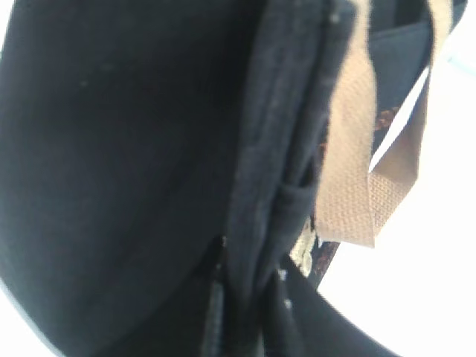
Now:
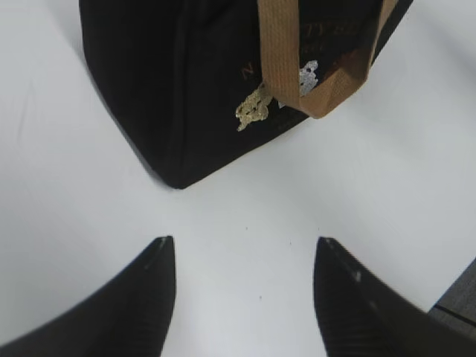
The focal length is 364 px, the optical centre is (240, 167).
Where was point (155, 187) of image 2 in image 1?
out of view
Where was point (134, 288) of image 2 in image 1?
on the gripper
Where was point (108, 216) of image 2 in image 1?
out of view
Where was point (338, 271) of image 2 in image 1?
on the gripper
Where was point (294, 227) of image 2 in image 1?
out of view
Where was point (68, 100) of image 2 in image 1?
out of view
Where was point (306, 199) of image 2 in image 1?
out of view
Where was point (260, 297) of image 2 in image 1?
out of view
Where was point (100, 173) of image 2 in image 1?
out of view
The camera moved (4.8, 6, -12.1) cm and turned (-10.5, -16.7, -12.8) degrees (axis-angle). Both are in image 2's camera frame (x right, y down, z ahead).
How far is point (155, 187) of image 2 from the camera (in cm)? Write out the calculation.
Same point in image 1: out of view, so can't triangulate
Estimated depth ≈ 26.3 cm
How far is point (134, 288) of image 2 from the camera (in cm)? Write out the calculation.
Same point in image 1: it moves with the camera, so can't triangulate
Estimated depth ≈ 8.6 cm
